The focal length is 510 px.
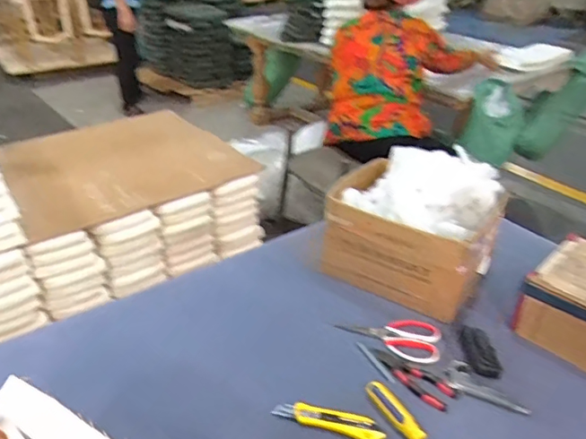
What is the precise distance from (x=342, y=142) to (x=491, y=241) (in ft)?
4.96

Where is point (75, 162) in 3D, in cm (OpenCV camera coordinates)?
(-84.4, -22.1, 192.0)

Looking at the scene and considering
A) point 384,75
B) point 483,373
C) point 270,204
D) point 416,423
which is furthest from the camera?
point 270,204

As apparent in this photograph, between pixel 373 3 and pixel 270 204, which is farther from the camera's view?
pixel 270 204

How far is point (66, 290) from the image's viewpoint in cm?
173.0

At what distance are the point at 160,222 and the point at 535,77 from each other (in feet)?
6.28

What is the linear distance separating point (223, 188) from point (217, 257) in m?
0.33

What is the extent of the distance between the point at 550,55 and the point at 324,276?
1838mm

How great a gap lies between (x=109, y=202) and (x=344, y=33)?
4.659 ft

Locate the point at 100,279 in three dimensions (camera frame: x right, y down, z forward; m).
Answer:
(-0.693, 0.219, 1.788)

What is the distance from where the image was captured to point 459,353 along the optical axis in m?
0.92

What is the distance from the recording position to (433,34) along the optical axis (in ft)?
6.90

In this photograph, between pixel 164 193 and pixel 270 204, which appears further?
pixel 270 204

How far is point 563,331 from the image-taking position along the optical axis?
941mm

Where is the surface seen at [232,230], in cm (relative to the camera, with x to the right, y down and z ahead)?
(-25.3, 4.7, 210.5)

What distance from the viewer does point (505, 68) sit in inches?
95.26

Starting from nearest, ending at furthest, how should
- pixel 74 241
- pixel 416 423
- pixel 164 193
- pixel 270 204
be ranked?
pixel 416 423
pixel 74 241
pixel 164 193
pixel 270 204

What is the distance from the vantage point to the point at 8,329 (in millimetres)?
1620

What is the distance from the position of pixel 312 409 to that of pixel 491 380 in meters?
0.31

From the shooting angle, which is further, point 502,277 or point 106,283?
point 106,283

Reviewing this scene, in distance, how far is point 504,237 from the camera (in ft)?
3.83

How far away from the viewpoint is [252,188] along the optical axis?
6.549ft

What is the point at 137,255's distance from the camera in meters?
1.87
